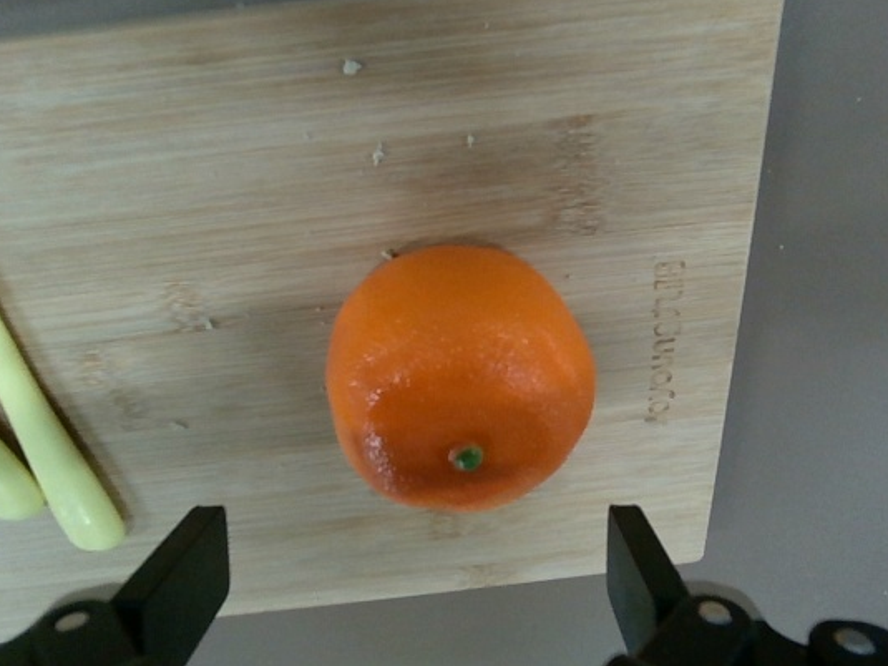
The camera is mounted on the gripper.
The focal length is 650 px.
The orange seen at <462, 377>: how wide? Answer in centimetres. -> Probably around 7 centimetres.
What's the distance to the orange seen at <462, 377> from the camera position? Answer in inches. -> 6 inches from the camera.
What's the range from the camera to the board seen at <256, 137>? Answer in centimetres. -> That's 18 centimetres.
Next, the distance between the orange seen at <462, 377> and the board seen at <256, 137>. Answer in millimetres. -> Somewhere around 86 millimetres.
